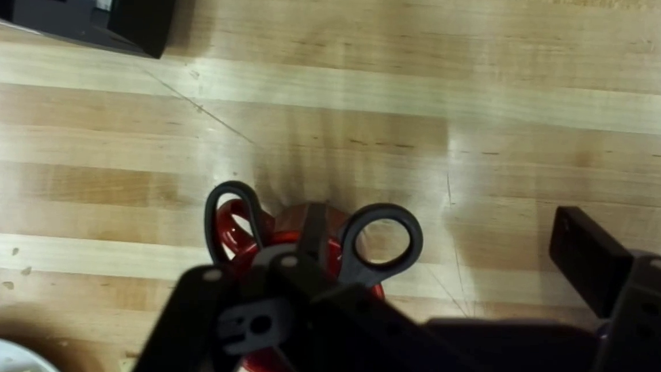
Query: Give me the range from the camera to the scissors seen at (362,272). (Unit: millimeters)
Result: 209
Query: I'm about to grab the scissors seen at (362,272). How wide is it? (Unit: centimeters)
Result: 4.1
